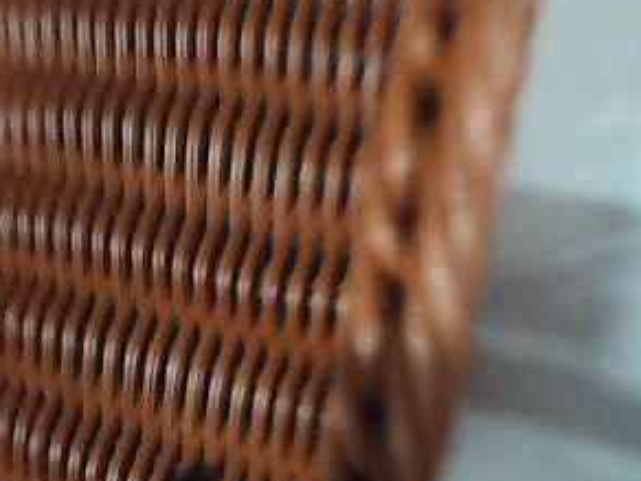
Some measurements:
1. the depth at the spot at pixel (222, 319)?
20 cm
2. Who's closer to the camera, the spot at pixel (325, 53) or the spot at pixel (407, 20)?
The spot at pixel (407, 20)
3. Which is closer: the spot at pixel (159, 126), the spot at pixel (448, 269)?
The spot at pixel (448, 269)
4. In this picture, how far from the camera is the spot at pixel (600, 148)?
17 cm
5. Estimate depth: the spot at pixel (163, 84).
21 cm
